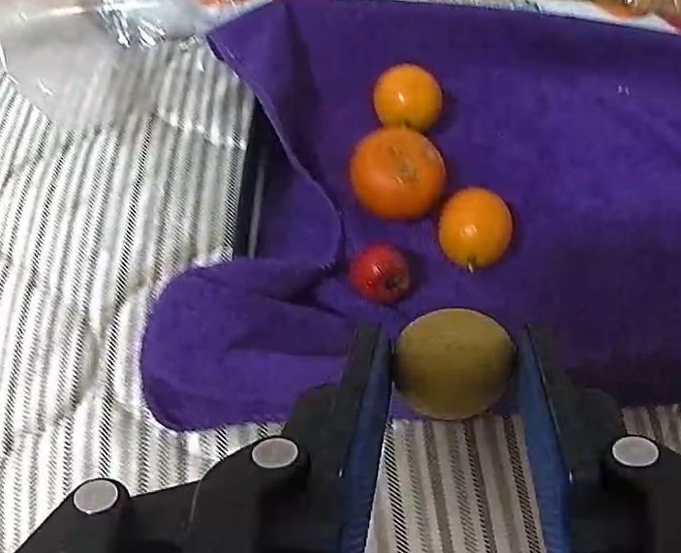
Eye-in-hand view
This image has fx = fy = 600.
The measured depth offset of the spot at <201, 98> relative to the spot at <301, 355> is ten centimetres.
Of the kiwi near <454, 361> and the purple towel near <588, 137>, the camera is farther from the purple towel.
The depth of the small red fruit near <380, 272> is twenty-three centimetres.
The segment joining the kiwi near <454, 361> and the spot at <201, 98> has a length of twenty-four centimetres.
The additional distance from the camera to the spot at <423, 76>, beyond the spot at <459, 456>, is five centimetres.
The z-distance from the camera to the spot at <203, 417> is twenty-one centimetres.
